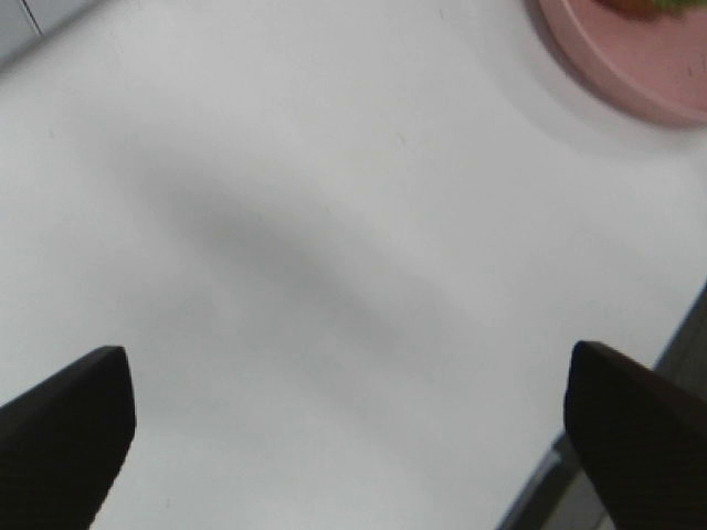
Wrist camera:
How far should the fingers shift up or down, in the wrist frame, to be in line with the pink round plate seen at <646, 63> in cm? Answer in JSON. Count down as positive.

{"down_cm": -5.2}

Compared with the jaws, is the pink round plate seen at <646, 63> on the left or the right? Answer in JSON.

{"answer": "right"}

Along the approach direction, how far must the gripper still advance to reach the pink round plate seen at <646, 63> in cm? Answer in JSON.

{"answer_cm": 29.0}

